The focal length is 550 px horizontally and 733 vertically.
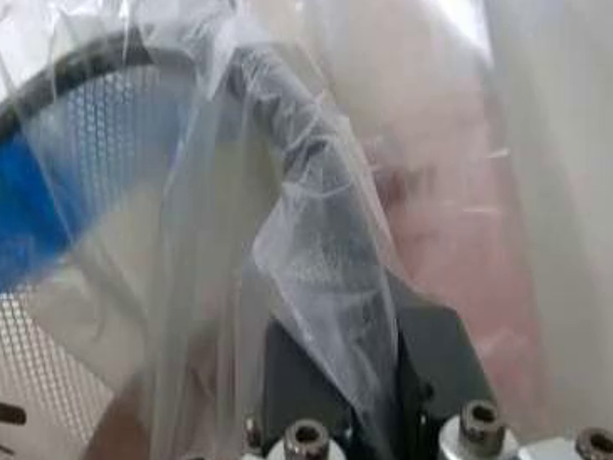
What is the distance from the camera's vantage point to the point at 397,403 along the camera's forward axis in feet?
0.35

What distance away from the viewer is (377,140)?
335 millimetres

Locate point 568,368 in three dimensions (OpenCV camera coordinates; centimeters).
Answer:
(19.0, 7.6, 39.4)

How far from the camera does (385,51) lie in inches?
12.53

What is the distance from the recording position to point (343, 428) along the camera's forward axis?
96 mm

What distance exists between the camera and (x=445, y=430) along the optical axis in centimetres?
9.2

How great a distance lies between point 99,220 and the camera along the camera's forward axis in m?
0.18

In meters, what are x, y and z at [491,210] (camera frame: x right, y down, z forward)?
(0.101, -0.007, 0.303)

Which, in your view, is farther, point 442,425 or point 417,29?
point 417,29

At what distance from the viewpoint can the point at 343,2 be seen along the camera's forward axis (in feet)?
1.07

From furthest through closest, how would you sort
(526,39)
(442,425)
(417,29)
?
1. (526,39)
2. (417,29)
3. (442,425)

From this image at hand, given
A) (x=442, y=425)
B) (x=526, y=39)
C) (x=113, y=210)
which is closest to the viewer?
(x=442, y=425)

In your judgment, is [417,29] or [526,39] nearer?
[417,29]

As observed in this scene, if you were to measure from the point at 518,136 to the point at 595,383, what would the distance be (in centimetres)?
14.5

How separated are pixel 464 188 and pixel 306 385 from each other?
0.23 m

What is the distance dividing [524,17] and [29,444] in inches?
12.90

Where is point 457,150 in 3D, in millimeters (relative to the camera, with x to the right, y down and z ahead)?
(83, -32, 307)

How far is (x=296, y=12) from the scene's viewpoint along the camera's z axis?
352 millimetres

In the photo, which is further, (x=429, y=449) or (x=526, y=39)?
(x=526, y=39)

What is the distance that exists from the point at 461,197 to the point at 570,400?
176 mm

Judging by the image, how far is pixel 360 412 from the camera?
10.2 cm

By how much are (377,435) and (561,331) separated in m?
0.34

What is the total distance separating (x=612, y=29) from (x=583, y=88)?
1.11 inches
